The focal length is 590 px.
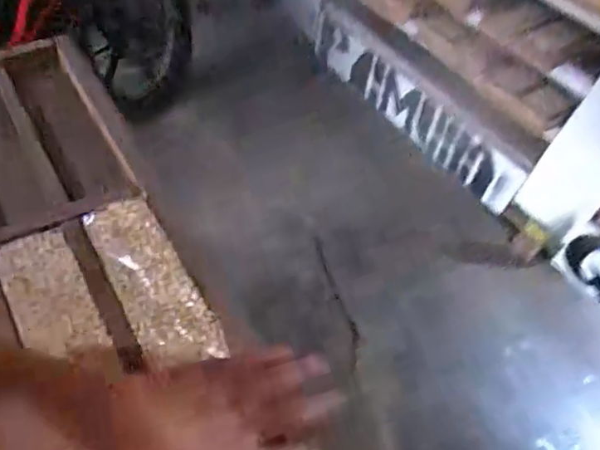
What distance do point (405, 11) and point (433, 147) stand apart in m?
0.416

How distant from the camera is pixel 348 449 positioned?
54.50 inches

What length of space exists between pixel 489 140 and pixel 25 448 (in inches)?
58.95

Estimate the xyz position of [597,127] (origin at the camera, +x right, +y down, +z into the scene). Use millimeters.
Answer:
(697, -229, 1431)

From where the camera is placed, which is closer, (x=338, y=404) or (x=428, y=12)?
(x=338, y=404)

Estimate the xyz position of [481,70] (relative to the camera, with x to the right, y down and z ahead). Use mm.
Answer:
(495, -423, 1643)

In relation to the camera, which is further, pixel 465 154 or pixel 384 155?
pixel 384 155

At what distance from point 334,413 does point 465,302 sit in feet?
2.297

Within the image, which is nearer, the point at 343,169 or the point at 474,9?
the point at 474,9

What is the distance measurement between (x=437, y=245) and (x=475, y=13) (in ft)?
2.340

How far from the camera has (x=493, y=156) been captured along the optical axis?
171.5cm

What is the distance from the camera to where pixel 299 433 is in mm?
1384

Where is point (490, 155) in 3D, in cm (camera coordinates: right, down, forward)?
(54.1, -19.8, 171.8)

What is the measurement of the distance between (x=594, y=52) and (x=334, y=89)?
32.69 inches

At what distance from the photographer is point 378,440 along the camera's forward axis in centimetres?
139.1

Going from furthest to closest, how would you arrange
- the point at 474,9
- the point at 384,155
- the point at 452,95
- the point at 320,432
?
1. the point at 384,155
2. the point at 452,95
3. the point at 474,9
4. the point at 320,432

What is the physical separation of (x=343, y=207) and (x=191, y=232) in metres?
0.573

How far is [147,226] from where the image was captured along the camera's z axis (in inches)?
24.85

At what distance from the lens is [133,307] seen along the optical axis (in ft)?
1.882

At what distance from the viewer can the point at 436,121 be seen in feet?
5.994

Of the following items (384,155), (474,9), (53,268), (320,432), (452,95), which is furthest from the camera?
(384,155)

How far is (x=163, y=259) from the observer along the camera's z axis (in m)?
0.623

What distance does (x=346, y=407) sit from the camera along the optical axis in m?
1.395
